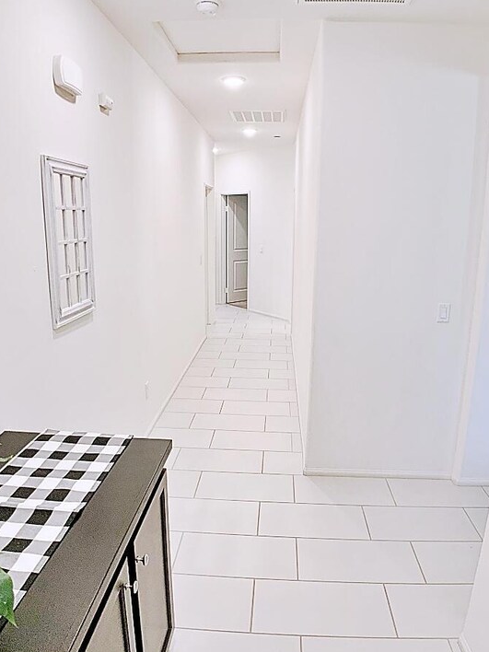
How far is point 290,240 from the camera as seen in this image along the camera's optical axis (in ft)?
25.0

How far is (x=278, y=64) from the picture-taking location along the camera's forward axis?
3472mm

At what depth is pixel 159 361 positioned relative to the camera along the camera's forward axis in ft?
13.3

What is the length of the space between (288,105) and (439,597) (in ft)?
13.5

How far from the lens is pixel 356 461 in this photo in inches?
126

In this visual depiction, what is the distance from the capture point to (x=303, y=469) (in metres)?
3.24

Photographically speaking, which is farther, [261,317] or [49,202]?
[261,317]

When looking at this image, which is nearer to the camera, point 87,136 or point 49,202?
point 49,202

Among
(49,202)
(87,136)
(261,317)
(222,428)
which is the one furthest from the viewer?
(261,317)

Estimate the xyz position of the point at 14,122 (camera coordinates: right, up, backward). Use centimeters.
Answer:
(-78, 69, -174)

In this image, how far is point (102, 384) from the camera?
8.81ft

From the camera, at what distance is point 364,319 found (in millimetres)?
2982

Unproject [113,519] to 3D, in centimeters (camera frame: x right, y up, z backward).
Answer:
(-31, -46, -122)

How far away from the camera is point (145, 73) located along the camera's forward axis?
11.0 feet

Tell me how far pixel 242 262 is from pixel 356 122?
7076 mm

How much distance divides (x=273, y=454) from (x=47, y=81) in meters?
2.53

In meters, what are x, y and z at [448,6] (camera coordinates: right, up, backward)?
(0.98, 1.52, -2.40)

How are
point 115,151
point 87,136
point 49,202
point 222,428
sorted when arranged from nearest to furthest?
1. point 49,202
2. point 87,136
3. point 115,151
4. point 222,428

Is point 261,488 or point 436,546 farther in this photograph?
point 261,488

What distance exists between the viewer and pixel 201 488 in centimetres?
301

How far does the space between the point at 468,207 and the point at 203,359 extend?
3527 mm

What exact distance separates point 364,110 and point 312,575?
2350mm

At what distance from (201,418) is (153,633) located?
2467mm
